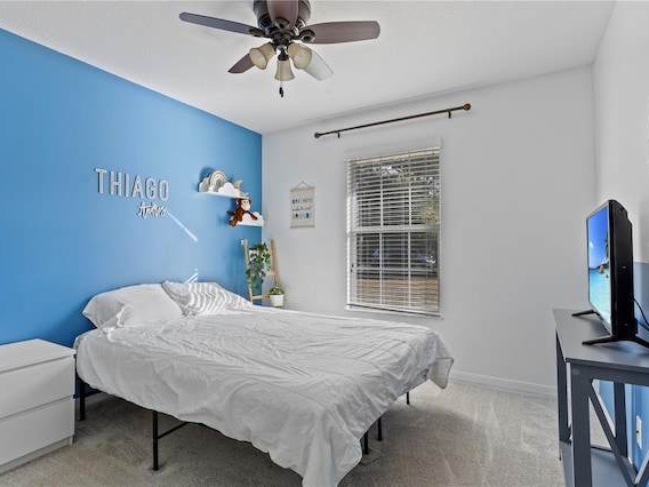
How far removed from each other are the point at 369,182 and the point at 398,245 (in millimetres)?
780

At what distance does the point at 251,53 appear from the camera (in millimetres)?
2207

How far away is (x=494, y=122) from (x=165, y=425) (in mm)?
3742

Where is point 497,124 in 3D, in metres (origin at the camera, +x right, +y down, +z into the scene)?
(1.60, -1.11, 3.37)

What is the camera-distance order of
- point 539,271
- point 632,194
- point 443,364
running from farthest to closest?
point 539,271 > point 443,364 > point 632,194

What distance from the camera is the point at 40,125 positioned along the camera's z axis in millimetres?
2626

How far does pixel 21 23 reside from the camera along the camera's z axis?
2.39 meters

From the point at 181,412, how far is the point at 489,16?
3.06 meters

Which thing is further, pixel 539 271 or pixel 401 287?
pixel 401 287

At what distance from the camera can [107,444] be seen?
90.6 inches

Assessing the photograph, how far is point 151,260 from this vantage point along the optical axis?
3.42m

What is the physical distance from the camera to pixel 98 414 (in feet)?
8.95

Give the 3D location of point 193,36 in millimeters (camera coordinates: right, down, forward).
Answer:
(-936, -1480, 2546)

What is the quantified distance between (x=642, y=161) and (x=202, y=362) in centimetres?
247

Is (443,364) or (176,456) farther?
(443,364)

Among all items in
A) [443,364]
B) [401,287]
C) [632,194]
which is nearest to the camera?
[632,194]

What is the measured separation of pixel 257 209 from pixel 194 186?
105cm

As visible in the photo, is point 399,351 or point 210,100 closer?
point 399,351

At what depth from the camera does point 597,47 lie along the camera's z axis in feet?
9.12

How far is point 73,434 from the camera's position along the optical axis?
2.35 m

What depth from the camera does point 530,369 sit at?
126 inches

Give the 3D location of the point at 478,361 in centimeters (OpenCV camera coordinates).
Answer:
(145, 112, 342)

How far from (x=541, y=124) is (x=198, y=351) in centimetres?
332
